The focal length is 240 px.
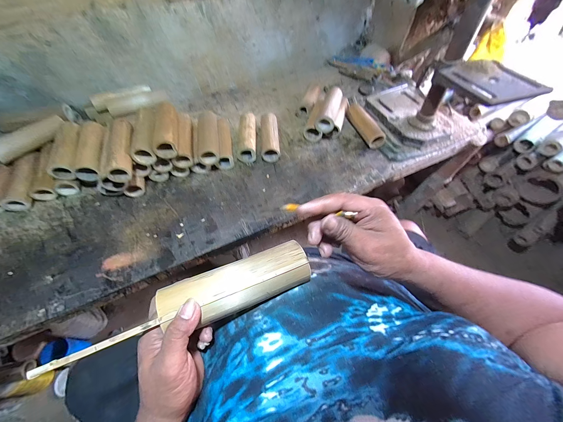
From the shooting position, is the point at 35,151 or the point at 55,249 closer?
the point at 55,249

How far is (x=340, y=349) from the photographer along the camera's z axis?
24.1 centimetres

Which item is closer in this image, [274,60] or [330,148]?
[330,148]

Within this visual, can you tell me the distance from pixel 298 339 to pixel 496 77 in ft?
2.270

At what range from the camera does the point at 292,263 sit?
0.968 ft

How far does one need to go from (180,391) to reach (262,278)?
0.429 feet

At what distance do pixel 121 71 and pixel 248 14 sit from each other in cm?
47.6

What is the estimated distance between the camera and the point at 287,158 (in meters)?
0.737

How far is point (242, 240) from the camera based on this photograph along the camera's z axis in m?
0.615

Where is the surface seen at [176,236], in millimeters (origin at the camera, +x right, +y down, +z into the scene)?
(-259, 63, 591)

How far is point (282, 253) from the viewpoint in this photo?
0.303 m

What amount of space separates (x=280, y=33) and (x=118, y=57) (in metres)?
0.577

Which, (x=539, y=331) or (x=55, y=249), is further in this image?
(x=55, y=249)

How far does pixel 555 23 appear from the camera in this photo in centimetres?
159.7

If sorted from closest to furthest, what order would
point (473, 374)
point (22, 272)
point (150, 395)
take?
point (473, 374) < point (150, 395) < point (22, 272)

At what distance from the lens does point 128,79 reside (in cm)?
81.6

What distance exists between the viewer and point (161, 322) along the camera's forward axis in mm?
247

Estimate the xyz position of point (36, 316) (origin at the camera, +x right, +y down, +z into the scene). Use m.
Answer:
(-0.506, 0.218, 0.492)

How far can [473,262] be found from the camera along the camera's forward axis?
1.158 metres

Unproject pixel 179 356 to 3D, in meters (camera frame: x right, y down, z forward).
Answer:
(-0.098, 0.139, 0.228)

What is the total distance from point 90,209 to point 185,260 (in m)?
0.317

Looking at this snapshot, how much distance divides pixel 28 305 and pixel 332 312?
636mm

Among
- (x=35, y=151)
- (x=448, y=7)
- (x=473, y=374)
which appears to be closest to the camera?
(x=473, y=374)
